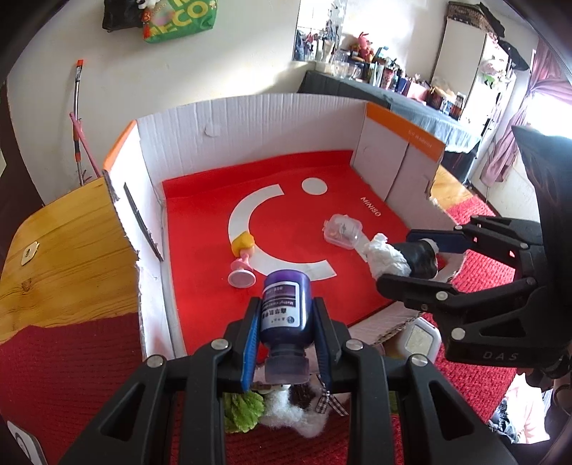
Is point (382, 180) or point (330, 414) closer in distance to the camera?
point (330, 414)

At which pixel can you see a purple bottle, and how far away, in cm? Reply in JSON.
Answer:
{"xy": [284, 315], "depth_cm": 10.0}

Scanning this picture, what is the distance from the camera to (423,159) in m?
0.190

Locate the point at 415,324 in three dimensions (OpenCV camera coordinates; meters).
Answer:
(0.104, 0.061, 0.148)

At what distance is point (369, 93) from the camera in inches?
27.11

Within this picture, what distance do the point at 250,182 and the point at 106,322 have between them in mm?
222

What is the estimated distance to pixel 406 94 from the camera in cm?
100.7

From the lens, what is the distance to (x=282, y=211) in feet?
0.769

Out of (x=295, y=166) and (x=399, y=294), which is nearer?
(x=399, y=294)

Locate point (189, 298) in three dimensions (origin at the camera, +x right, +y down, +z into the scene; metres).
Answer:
(-0.079, 0.040, 0.161)

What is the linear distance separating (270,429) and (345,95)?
3.698ft

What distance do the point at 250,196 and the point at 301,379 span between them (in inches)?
7.95

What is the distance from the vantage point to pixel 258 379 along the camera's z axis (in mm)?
104

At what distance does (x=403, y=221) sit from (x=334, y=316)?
158 mm

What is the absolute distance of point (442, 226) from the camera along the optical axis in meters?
0.192

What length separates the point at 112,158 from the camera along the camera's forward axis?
92 mm

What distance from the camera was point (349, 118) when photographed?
243mm

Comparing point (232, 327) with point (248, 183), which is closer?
point (232, 327)

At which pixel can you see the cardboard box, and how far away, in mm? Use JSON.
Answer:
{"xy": [250, 118], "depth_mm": 207}
